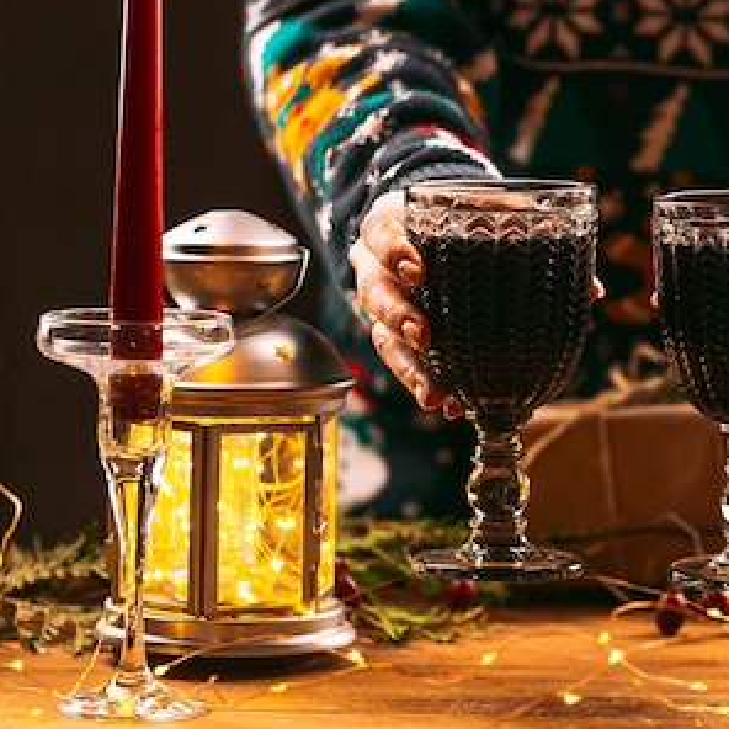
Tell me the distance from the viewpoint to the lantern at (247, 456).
Roughly 1.707 metres from the viewpoint.
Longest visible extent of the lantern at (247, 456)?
0.224 metres end to end.
